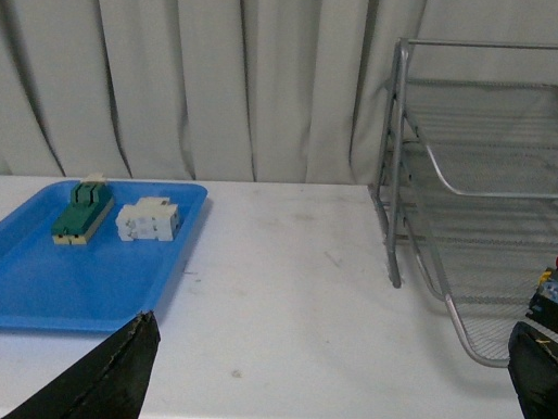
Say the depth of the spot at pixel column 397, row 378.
Approx. 40.1 cm
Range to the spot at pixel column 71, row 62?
Approx. 66.4 cm
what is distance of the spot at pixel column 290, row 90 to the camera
Approx. 67.5 cm
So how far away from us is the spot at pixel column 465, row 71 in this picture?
Approx. 64.9 cm
